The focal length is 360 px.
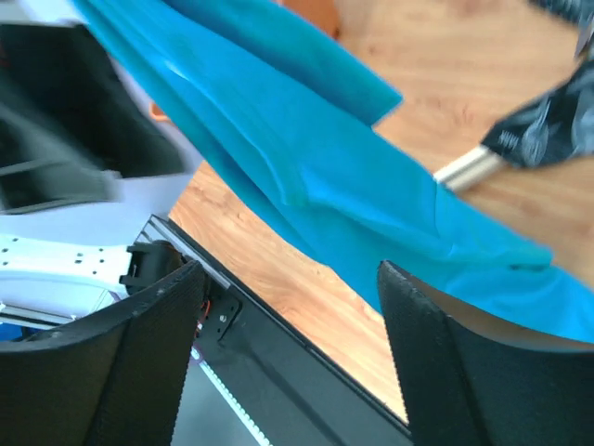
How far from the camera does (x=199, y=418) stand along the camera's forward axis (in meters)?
0.517

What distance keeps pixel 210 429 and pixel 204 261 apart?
27.2cm

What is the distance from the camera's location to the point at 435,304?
0.094 metres

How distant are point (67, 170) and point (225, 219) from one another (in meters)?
0.501

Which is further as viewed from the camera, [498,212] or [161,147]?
[498,212]

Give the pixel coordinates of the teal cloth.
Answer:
(307,159)

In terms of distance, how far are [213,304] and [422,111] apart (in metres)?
0.439

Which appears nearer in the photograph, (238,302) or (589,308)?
(589,308)

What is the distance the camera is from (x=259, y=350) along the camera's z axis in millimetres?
503

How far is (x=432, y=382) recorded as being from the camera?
0.092m

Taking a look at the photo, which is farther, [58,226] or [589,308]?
[58,226]

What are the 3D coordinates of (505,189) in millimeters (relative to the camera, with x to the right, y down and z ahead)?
(238, -36, 399)

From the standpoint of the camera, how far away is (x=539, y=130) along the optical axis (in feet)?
1.162

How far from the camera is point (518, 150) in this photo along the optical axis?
1.196ft

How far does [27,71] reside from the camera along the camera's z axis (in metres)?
0.197

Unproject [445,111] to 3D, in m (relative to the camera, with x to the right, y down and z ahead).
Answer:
(0.209, -0.151, 0.488)

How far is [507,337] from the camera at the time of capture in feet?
0.232

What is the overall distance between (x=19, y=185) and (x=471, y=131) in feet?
1.534
